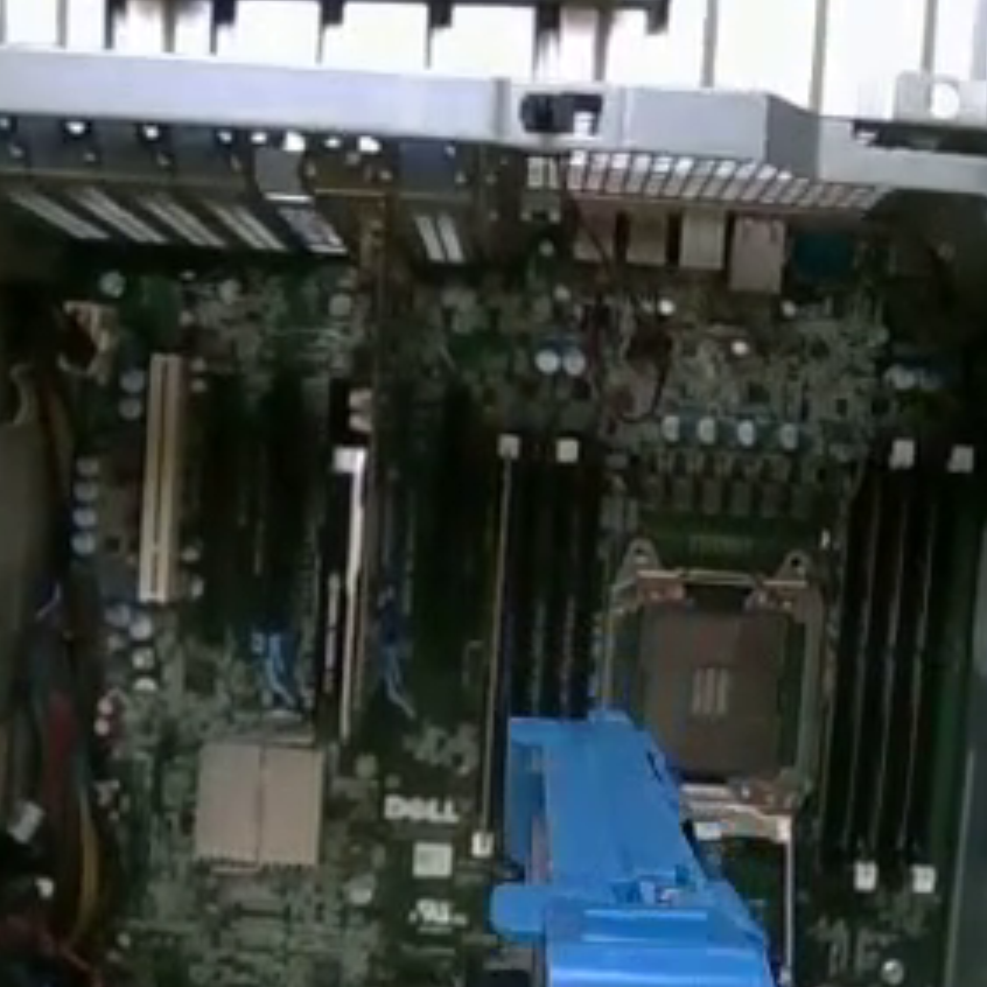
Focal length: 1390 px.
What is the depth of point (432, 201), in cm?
38.7
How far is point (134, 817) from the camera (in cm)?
50.7
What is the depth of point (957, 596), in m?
0.502
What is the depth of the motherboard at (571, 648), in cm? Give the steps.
Physical size: about 31.5 cm
Edge pixels: (94, 651), (966, 646)
Size in pixels = sqrt((966 - 94)^2 + (651 - 646)^2) = 872 px
Depth = focal length * physical size / size in pixels = 1390 * 31.5 / 872 = 50.2 cm
